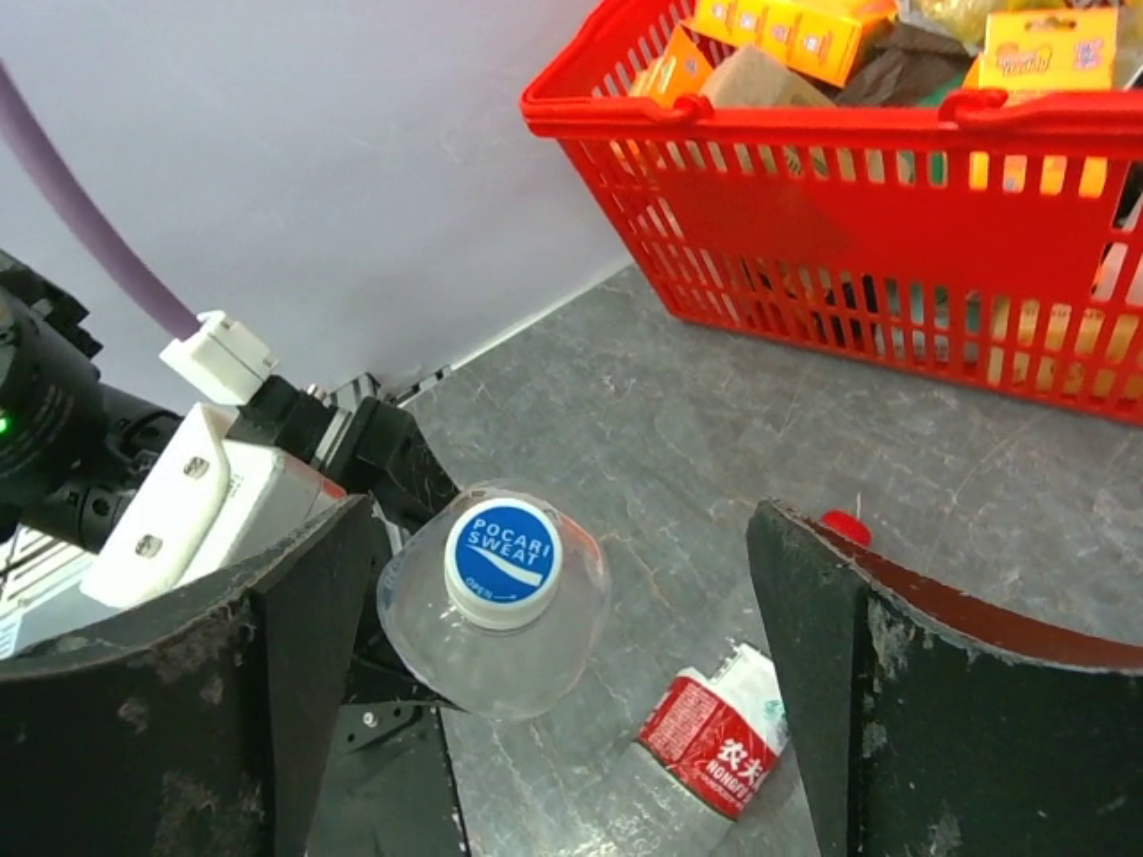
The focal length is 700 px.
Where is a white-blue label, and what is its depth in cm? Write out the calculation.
Position in the image: (506, 552)
Edge pixels: (458, 568), (552, 539)
Span in pixels = sqrt((552 - 458)**2 + (568 - 539)**2) = 98 px
Physical span ~ 2.5 cm
Depth = focal length * physical span / span in pixels = 700 * 2.5 / 98 = 17.9 cm
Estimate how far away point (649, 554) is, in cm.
50.9
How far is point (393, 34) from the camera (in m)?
0.578
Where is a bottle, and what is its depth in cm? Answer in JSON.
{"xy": [711, 740], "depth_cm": 36.5}
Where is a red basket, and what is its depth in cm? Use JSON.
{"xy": [926, 241], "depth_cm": 38.3}
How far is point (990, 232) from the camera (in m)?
0.355
